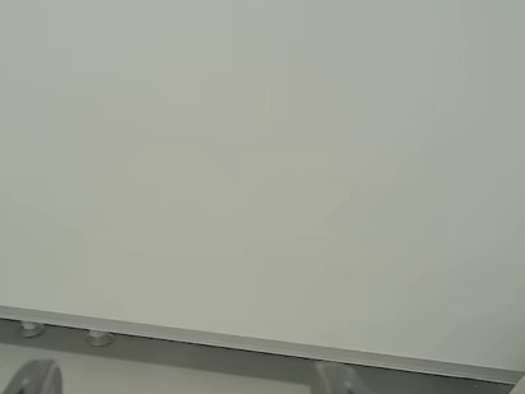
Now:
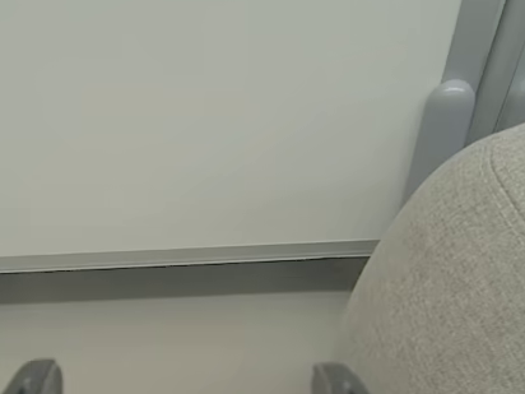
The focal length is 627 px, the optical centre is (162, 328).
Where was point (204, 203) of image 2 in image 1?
[374, 317]
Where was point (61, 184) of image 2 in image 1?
[264, 284]
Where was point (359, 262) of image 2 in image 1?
[504, 386]
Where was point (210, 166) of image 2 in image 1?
[385, 289]
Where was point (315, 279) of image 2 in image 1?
out of view
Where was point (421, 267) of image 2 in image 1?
out of view
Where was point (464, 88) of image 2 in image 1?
out of view
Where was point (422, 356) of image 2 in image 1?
out of view
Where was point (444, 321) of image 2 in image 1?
out of view
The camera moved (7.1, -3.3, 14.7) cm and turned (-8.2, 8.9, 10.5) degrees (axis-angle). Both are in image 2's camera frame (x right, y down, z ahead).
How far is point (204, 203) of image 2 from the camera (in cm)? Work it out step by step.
Match in image 1: (374, 317)
Lens distortion: small
With the camera's turn undone = (374, 317) rotated by (8.2, -8.9, -10.5) degrees = (260, 200)
Disparity in x = 260 − 204 = 56 px
Pixels from centre = 260 − 162 = 98 px
Depth = (focal length × move right − pixels from centre × move ahead) ÷ disparity = (627 × 7.1 − 98 × 14.7) ÷ 56 = (4451.7 − 1440.6) ÷ 56 = 3011.1 ÷ 56 = 53.8 cm
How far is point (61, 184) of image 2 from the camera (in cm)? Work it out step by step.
Match in image 1: (264, 284)
Lens distortion: small
With the camera's turn undone = (264, 284) rotated by (8.2, -8.9, -10.5) degrees = (149, 184)
Disparity in x = 149 − 61 = 88 px
Pixels from centre = 149 − 162 = -13 px
Depth = (focal length × move right − pixels from centre × move ahead) ÷ disparity = (627 × 7.1 − (-13) × 14.7) ÷ 88 = (4451.7 − (-191.1)) ÷ 88 = 4642.8 ÷ 88 = 52.8 cm
